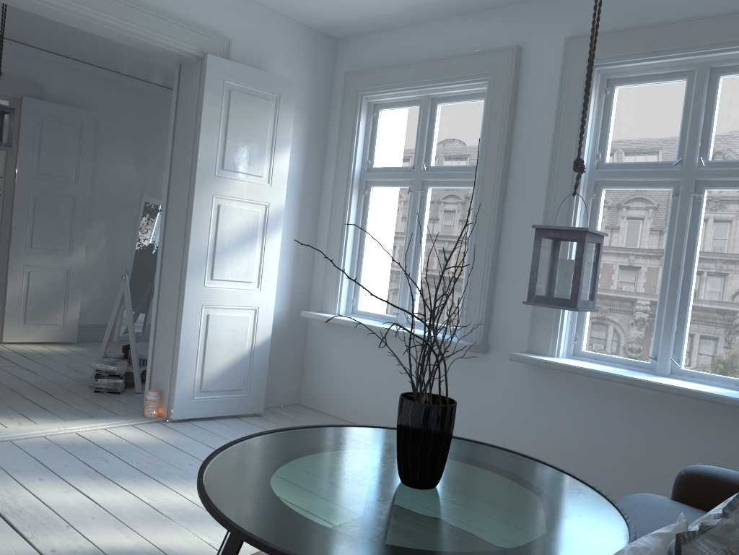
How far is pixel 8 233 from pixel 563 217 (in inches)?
205

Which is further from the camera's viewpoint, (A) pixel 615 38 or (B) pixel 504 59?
(B) pixel 504 59

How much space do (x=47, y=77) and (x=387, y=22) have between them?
3715 mm

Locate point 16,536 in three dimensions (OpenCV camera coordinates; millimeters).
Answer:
(-1330, 930, 2409)

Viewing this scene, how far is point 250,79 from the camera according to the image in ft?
13.8

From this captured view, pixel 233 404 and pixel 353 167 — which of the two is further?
pixel 353 167

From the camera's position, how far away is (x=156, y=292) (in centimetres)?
430

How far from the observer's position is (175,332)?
163 inches

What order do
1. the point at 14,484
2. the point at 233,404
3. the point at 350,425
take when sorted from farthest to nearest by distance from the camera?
1. the point at 233,404
2. the point at 14,484
3. the point at 350,425

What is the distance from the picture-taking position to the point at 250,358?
14.5 ft

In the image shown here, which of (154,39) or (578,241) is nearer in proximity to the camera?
(578,241)

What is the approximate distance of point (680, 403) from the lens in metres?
3.17

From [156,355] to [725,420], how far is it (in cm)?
334

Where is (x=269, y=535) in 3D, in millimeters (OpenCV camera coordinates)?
(-238, 585, 1523)

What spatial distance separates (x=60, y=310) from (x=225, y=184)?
3.22 meters

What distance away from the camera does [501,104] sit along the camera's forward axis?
3836 millimetres

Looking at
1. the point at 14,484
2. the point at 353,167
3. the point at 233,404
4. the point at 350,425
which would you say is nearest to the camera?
the point at 350,425

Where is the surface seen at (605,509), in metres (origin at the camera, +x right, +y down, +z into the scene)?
(0.72, 0.67, 1.95)

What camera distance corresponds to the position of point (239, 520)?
1.59m

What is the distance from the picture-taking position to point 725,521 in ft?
4.31

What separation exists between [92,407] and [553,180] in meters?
3.27

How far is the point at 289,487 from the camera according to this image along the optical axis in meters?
1.84

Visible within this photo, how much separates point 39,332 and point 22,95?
2.26 metres
